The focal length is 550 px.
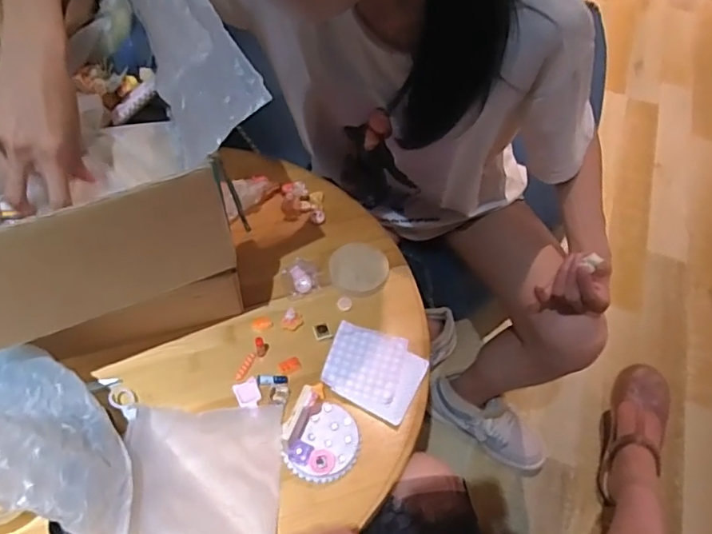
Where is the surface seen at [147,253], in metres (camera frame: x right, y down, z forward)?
(-0.172, -0.011, 0.451)

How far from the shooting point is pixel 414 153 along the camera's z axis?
668 mm

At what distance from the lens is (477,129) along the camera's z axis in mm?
609

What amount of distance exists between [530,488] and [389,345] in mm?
579

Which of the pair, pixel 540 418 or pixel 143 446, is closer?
pixel 143 446

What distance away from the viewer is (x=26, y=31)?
0.45 meters

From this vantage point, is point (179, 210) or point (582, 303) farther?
point (582, 303)

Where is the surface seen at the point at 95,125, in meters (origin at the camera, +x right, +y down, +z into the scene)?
(-0.266, -0.145, 0.561)

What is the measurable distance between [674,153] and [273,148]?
110.5cm

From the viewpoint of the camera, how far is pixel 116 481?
0.44 m

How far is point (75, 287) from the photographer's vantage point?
0.44 meters

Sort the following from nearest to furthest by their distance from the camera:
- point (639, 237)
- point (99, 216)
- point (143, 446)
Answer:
point (99, 216)
point (143, 446)
point (639, 237)

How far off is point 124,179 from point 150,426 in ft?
0.80

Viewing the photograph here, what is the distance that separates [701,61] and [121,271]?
6.093 ft

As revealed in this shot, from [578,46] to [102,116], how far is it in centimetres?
47.9

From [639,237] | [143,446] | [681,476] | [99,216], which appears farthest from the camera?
[639,237]

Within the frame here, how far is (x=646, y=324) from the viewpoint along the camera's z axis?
117.9 cm

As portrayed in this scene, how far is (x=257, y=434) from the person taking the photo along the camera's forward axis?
0.54 m

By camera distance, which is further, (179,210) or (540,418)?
(540,418)

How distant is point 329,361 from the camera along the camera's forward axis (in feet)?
1.90

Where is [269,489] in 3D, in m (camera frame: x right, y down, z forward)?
(-0.080, 0.207, 0.510)

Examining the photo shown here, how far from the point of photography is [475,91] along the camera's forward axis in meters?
0.56

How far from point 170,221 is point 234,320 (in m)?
0.19
